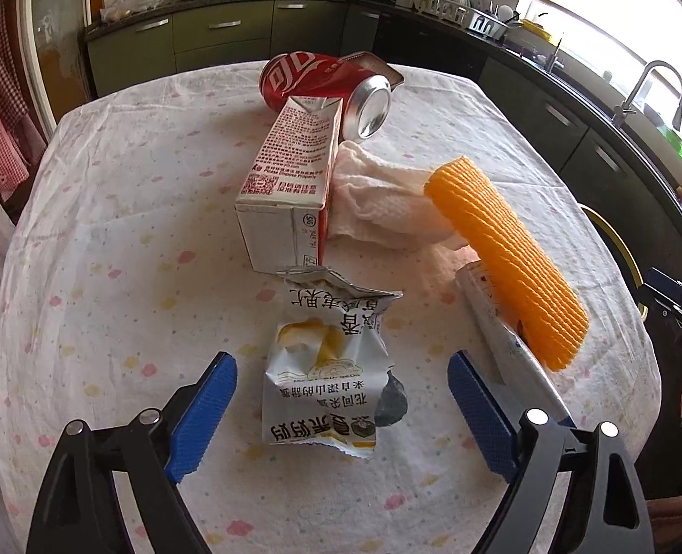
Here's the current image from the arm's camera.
(1) How far back from the lens is the crumpled white snack wrapper located at (x=327, y=370) (cm)?
Solution: 10.9 cm
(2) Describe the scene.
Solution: A table with a spotted white cloth stands in a kitchen with dark green cabinets and a sink by the window. On it are a snack wrapper, a carton, a drink can, a pale cloth or tissue, an orange mesh sleeve and a tube-like item. Two black gripper fingers with blue pads reach in from the bottom.
(3) Between the blue-and-white tube located at (x=508, y=342) and the white tissue located at (x=379, y=199), which is at greater depth?
Solution: the white tissue
(4) What distance separates the surface at (x=437, y=433) from the camera (cm)?
Solution: 12.2 cm
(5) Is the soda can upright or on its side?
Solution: On its side
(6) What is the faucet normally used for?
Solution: It supplies running water for washing and filling things at the sink.
